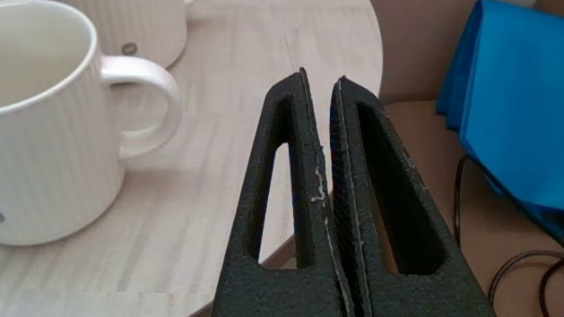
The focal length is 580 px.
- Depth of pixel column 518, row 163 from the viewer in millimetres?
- 605 millimetres.
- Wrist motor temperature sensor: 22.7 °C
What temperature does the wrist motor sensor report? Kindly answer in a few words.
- 22.7 °C
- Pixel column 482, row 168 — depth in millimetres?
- 610 millimetres.
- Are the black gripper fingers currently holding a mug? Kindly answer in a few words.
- No, they are not.
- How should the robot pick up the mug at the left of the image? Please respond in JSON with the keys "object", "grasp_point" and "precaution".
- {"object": "mug", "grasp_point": "handle", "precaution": "Grip gently and keep the mug upright."}
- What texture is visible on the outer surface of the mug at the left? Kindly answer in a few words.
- Fine vertical ribs
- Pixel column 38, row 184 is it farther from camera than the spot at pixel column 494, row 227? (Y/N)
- N.
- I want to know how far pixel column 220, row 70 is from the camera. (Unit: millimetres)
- 358 millimetres.
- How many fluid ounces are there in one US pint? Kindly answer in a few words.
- 16 US fluid ounces
